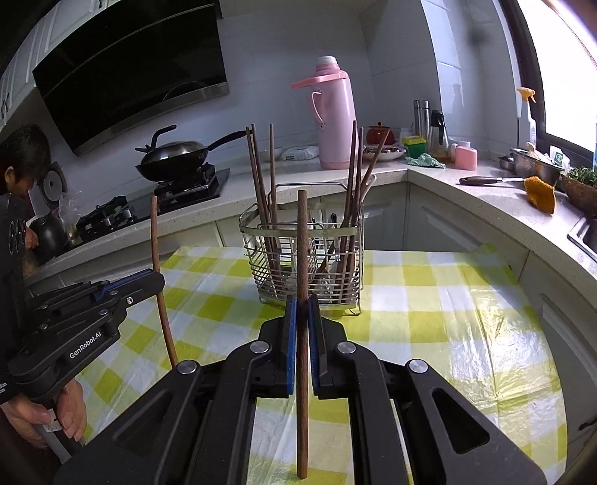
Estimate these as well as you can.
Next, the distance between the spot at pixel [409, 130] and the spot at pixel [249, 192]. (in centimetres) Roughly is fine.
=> 69 centimetres
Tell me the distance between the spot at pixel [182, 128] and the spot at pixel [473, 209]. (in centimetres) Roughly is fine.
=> 120 centimetres
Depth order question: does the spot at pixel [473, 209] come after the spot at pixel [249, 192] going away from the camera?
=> no
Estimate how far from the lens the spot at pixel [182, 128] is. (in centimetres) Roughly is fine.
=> 91 centimetres
